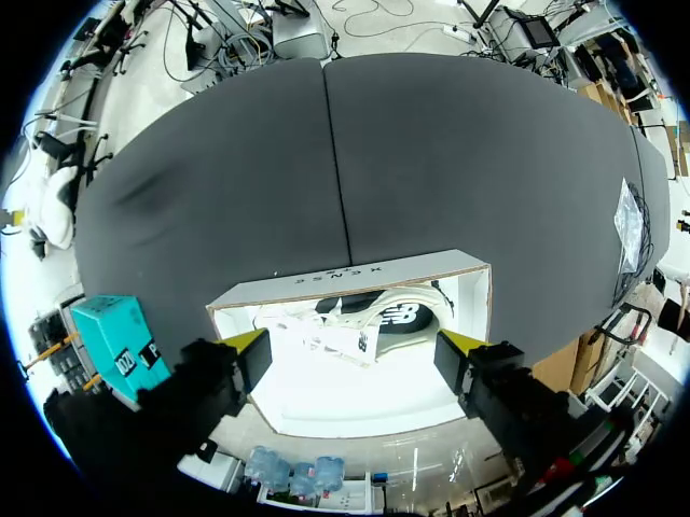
Work out how far the spot at pixel (360, 271) is from the camera's viewpoint. Answer: 31.4cm
Give me the depth of the spot at pixel (212, 283). Answer: 36.8cm
For this image, is the camera closer to the spot at pixel (190, 270) or not, when compared with the spot at pixel (492, 101)? Answer: No
Could you estimate how far the spot at pixel (301, 366) is from the camera? Answer: 37.5cm
